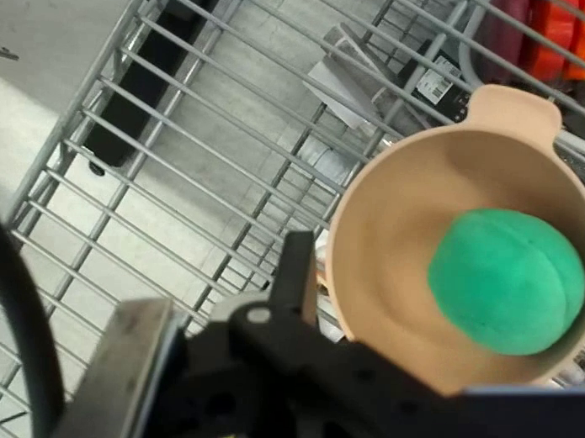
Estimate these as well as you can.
Which one's further back, the spot at (x=148, y=369) or the spot at (x=226, y=426)?
the spot at (x=226, y=426)
Depth of the plushy seen at (x=507, y=282) from the viewer?
0.246 metres
Depth check: which is nearer the camera, the spot at (x=396, y=416) or the spot at (x=505, y=250)?
the spot at (x=396, y=416)
